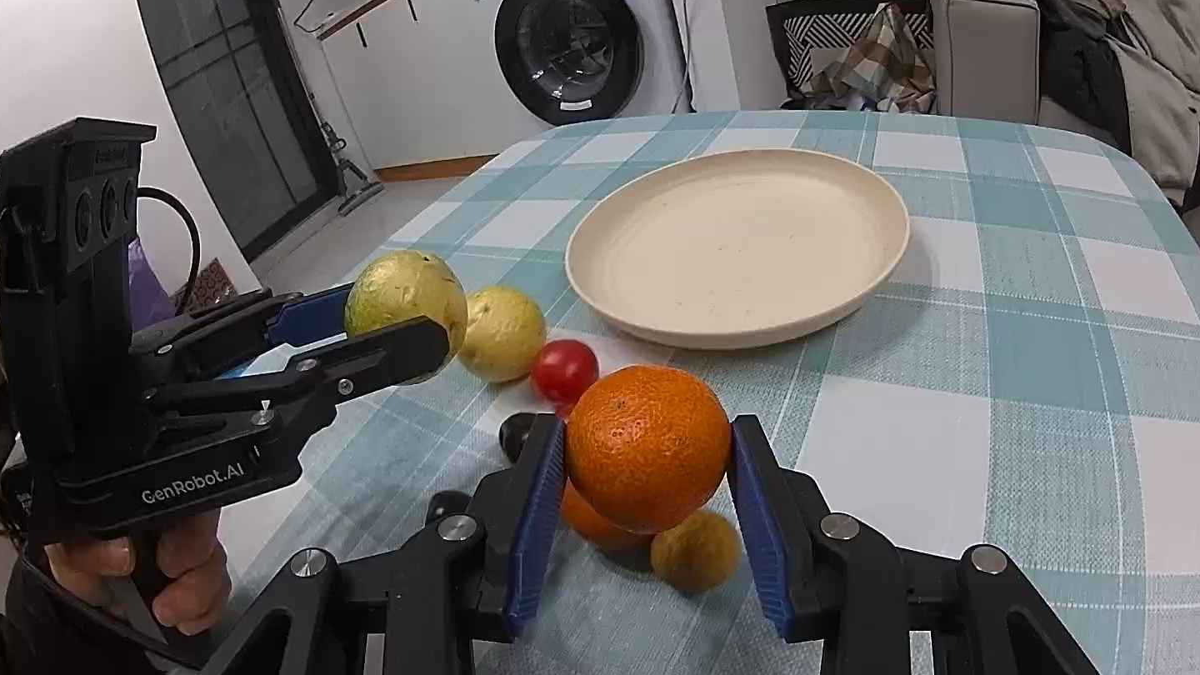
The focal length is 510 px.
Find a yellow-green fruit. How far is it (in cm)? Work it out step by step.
Pixel: (507, 329)
Edge pixels: (497, 382), (511, 287)
Span in pixels = √((511 - 497)² + (382 - 287)²) = 96 px
Actual span ≈ 4.6 cm
Depth = focal length × actual span / span in pixels = 510 × 4.6 / 96 = 24.4 cm
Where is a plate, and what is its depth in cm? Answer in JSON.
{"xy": [726, 251], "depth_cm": 30.2}
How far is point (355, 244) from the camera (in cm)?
178.9
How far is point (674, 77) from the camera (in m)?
1.231
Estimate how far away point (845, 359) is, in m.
0.219
